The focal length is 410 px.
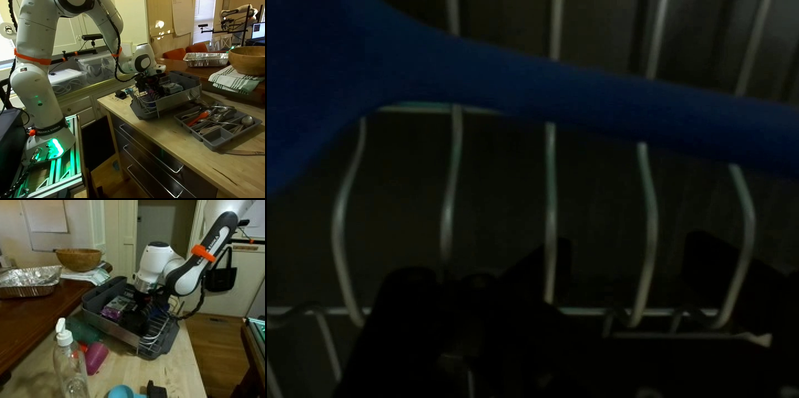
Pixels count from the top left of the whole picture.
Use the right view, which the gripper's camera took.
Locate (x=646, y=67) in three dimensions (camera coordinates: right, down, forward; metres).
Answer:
(0.045, -0.053, 0.162)

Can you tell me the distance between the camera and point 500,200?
0.185m

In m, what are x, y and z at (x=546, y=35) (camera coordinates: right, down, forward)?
(0.006, -0.063, 0.157)

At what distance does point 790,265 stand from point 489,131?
17.0 cm

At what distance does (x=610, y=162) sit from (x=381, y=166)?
98 mm

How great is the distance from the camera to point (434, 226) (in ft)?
0.632

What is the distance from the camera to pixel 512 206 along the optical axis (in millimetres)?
186

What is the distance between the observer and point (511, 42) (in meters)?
0.159

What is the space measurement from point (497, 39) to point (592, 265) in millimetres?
114

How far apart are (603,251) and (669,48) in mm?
97

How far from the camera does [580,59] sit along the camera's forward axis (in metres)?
0.162

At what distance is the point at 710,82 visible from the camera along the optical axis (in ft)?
0.536

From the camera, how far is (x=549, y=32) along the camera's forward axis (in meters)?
0.156

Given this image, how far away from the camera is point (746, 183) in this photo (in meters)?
0.187
